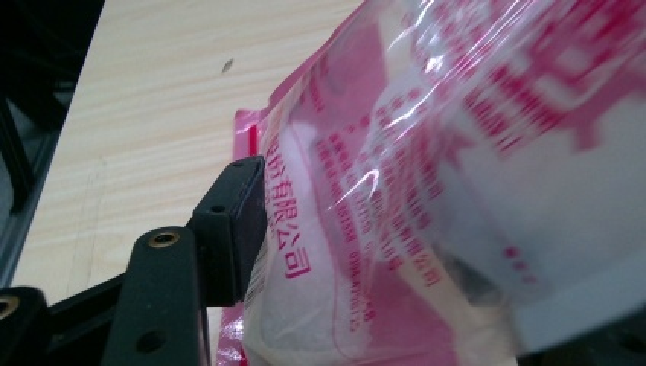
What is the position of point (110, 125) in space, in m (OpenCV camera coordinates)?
(-0.137, -0.037, 0.211)

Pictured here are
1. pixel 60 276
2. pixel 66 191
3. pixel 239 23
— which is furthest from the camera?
pixel 239 23

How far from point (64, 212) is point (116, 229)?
36 mm

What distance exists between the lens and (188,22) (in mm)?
282

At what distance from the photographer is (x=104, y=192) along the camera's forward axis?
18.0 centimetres

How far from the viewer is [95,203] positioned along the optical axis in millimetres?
176

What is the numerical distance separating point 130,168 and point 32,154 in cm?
124.3

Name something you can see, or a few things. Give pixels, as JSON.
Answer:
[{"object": "bag", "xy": [459, 189]}]

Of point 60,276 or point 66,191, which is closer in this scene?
point 60,276

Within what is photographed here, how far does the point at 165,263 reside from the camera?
2.38 inches

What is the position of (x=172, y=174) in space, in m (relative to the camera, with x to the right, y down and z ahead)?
(-0.083, -0.005, 0.183)

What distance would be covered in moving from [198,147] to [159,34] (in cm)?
14.6

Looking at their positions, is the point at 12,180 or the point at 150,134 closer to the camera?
the point at 150,134

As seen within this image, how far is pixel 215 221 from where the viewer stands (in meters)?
0.07

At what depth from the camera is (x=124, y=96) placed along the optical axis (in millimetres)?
229

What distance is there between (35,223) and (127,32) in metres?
0.18

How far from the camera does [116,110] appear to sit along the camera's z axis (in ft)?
0.72

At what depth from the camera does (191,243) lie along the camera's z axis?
0.07 m
